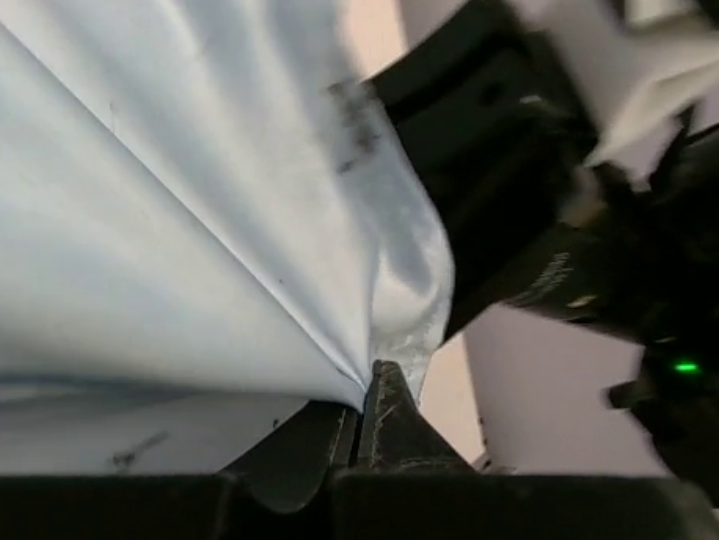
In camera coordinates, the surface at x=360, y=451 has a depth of nine centimetres.
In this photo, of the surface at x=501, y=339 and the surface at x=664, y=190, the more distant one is the surface at x=501, y=339.
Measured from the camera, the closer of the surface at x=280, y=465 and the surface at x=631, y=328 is the surface at x=280, y=465.
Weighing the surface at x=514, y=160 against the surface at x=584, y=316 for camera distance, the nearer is the surface at x=514, y=160.
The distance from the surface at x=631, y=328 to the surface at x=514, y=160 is eleven centimetres.
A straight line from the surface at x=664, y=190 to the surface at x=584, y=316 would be five centimetres long.
